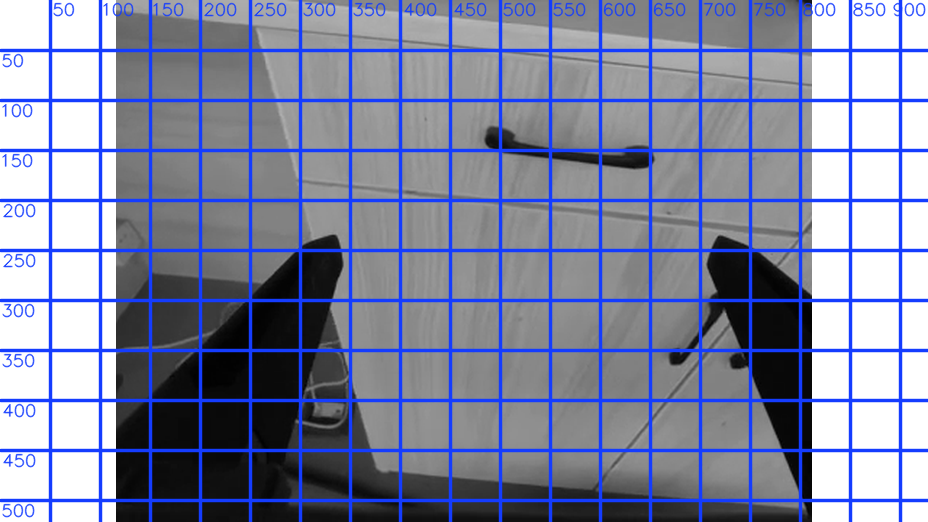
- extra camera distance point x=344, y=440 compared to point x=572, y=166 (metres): 0.768
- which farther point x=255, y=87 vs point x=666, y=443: point x=255, y=87
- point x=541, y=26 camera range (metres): 0.286
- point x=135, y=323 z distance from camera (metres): 1.302
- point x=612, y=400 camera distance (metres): 0.652
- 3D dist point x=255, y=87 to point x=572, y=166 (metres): 0.773
